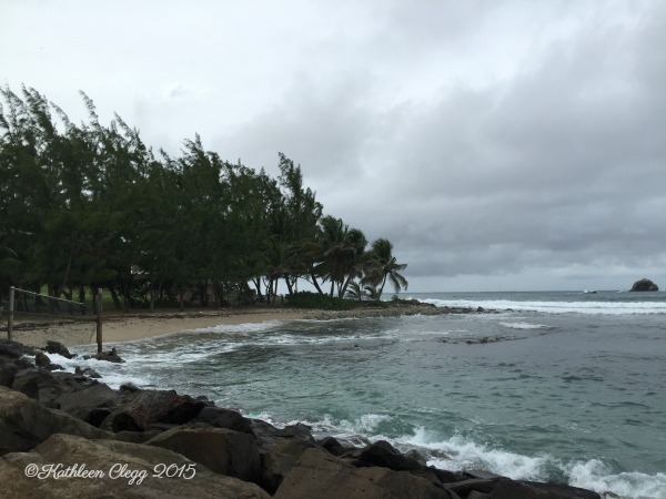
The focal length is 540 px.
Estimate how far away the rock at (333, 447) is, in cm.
676.2
